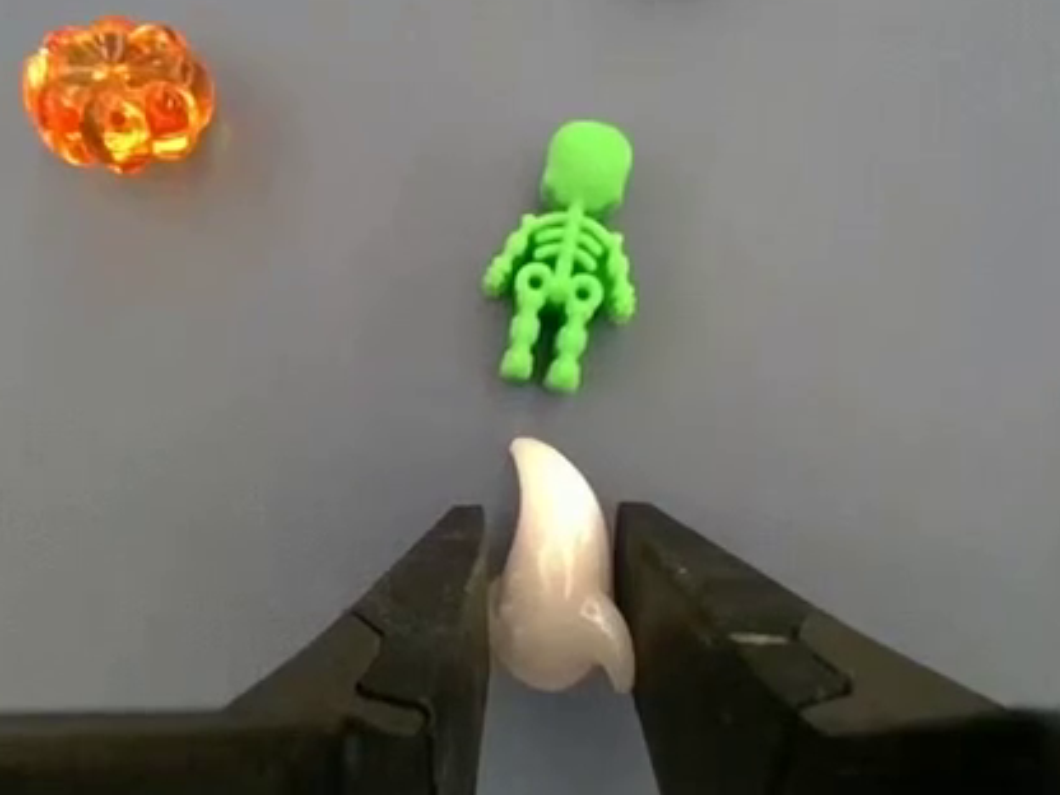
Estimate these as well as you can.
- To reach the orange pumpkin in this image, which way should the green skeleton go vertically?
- Up
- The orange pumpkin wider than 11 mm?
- Yes
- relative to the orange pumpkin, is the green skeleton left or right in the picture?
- Right
